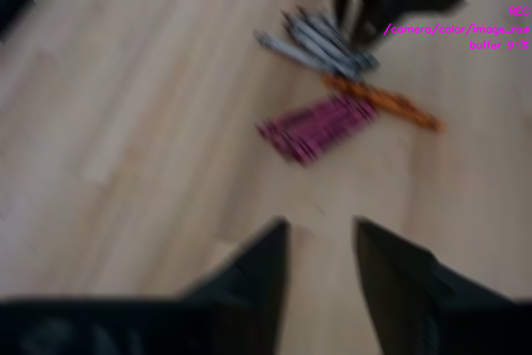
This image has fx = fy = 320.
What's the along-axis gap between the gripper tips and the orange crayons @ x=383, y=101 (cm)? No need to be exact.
18
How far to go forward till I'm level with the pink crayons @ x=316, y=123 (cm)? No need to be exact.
17
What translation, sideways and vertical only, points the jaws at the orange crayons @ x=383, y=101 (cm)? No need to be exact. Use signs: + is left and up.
-6, 3
